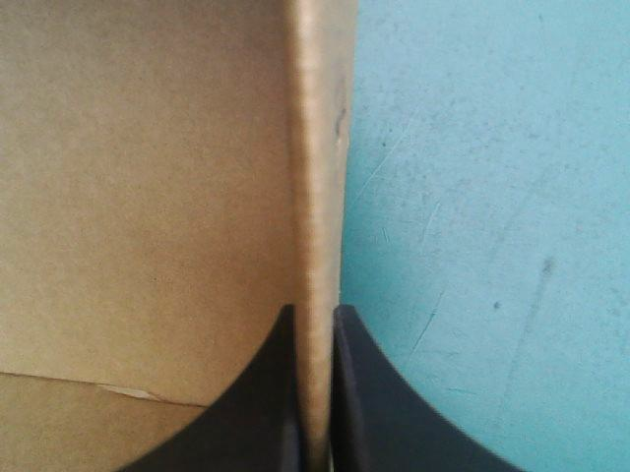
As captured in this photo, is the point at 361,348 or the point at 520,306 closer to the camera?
the point at 361,348

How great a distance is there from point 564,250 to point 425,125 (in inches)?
4.30

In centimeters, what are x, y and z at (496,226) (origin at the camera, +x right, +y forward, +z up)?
(10.9, 29.1, -0.8)

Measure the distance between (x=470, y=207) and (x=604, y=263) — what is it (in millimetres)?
82

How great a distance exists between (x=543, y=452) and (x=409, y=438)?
0.27 metres

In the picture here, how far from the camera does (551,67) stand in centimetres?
29.0

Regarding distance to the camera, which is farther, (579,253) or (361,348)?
(579,253)

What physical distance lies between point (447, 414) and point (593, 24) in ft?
0.81

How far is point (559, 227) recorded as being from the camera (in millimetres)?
288

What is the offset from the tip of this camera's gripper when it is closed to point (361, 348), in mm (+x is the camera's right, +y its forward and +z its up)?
(8, -25, 5)

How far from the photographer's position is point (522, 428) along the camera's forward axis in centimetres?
28.7

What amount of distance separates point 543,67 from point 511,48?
0.02 metres

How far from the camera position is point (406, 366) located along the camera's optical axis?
294mm

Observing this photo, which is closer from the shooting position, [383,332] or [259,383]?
[259,383]

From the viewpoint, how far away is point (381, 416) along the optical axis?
0.241 feet

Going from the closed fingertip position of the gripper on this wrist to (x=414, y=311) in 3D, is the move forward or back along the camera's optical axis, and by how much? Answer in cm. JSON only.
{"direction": "forward", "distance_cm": 17.2}

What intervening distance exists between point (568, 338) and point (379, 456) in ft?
0.88

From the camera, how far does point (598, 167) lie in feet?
0.94

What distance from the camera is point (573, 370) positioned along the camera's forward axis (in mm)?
285

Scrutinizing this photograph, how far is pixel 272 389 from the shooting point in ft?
0.27

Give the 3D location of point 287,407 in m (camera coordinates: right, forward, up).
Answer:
(-0.004, 0.076, -0.030)

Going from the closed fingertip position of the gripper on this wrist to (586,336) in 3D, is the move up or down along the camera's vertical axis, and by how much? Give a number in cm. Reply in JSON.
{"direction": "down", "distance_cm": 4.0}

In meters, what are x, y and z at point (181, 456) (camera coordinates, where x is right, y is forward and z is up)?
(-0.017, 0.061, -0.030)

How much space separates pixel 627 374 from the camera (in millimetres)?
282

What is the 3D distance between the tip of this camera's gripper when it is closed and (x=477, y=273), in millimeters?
195
